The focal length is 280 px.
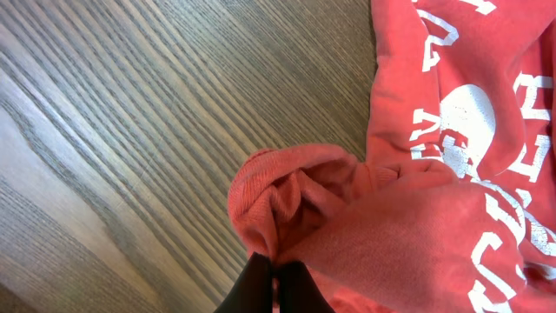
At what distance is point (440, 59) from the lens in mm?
170

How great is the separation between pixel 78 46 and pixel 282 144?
0.138 m

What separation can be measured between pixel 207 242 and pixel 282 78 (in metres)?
0.122

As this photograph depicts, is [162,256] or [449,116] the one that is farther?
[162,256]

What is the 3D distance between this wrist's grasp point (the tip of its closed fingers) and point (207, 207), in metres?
0.108

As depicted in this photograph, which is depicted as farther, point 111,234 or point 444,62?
point 111,234

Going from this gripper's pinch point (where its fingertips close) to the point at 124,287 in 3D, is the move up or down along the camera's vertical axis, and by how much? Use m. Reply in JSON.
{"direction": "down", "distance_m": 0.059}

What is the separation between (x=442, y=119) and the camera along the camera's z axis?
0.173 metres

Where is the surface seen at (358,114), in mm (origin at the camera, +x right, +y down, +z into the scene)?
(53, -28, 185)

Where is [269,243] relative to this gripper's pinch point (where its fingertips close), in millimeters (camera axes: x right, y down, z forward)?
(-2, -4, 3)

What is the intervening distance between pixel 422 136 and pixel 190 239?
0.166m

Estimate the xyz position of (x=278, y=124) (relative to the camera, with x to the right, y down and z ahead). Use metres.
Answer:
(0.000, -0.021, 0.184)

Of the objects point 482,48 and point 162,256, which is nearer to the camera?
point 482,48

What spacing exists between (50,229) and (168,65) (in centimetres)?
13.8

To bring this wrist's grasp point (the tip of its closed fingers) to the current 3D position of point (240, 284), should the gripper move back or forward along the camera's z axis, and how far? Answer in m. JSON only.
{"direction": "back", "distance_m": 0.029}

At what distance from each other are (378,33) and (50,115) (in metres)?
0.210

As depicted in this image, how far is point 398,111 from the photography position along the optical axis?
6.59 inches

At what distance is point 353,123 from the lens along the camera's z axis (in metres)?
0.186

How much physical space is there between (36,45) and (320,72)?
17.3 centimetres

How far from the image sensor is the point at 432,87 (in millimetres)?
167

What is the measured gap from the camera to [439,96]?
0.565 feet

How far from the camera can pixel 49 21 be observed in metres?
0.166

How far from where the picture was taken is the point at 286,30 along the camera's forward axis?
173mm

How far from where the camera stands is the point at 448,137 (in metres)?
0.173

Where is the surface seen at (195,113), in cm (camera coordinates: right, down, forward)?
(-5.2, -2.8, 18.0)
